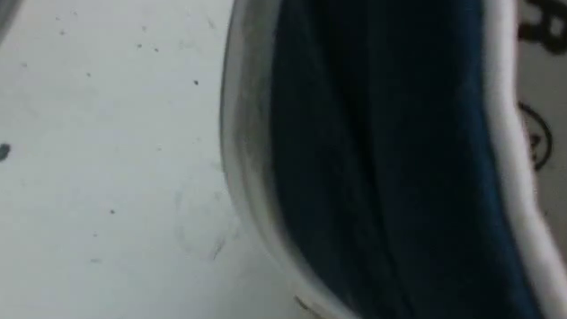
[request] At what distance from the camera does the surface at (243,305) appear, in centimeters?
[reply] 20.3
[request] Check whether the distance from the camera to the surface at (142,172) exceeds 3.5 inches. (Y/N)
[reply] Y
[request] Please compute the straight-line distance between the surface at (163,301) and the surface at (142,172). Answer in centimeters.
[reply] 3.2
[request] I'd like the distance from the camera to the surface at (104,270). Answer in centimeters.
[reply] 19.1
